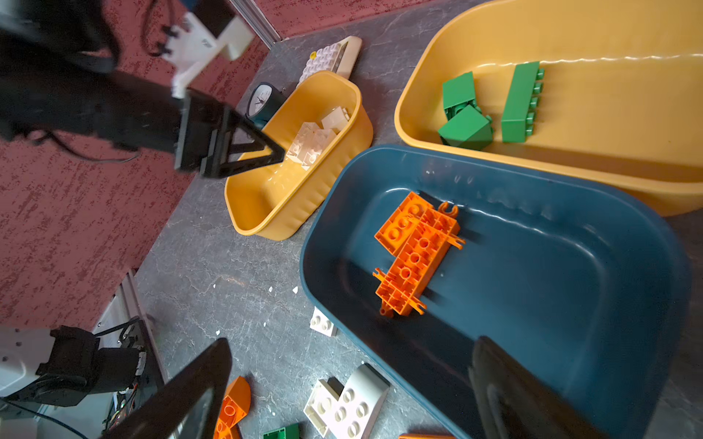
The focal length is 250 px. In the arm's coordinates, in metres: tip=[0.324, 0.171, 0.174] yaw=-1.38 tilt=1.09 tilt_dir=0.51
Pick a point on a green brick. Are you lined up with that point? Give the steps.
Green brick: at (521, 104)
Where the gripper would land if lowered vertically: (442, 364)
Gap right in the image ≈ 0.115 m
Gap up in the image ≈ 0.191 m
Image right, in the arm's axes = (cos(yaw), sin(yaw)) = (cos(-1.38), sin(-1.38)) = (0.190, -0.982)
Image up, in the arm's axes = (-sin(yaw), cos(yaw)) = (0.982, 0.190)
Move = gap right × image right + gap up × image up = 0.115 × (0.190, -0.982) + 0.191 × (0.982, 0.190) = (0.209, -0.077) m
Goal = tip + move = (0.324, 0.171) + (0.209, -0.077) = (0.533, 0.094) m
Distance to move = √(0.209² + (-0.077)²) = 0.223 m
Lined up (within 0.02 m)? 0.223 ≥ 0.02, so no
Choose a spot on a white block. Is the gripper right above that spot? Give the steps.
White block: at (320, 326)
Where the gripper would land if lowered vertically: (442, 364)
Gap right in the image ≈ -0.124 m
Gap up in the image ≈ 0.035 m
Image right, in the arm's axes = (cos(yaw), sin(yaw)) = (cos(-1.38), sin(-1.38)) = (0.190, -0.982)
Image up, in the arm's axes = (-sin(yaw), cos(yaw)) = (0.982, 0.190)
Move = gap right × image right + gap up × image up = -0.124 × (0.190, -0.982) + 0.035 × (0.982, 0.190) = (0.011, 0.128) m
Goal = tip + move = (0.324, 0.171) + (0.011, 0.128) = (0.335, 0.299) m
Distance to move = √(0.011² + 0.128²) = 0.128 m
Lined up (within 0.02 m)? 0.128 ≥ 0.02, so no
